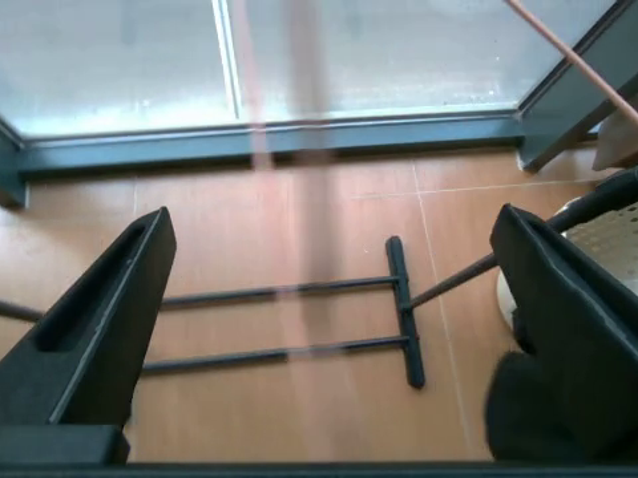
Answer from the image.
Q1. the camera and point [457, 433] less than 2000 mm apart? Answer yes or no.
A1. Yes.

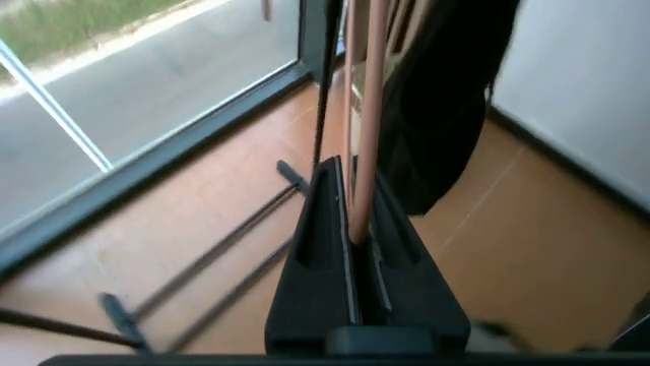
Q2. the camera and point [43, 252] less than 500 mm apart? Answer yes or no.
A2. No.

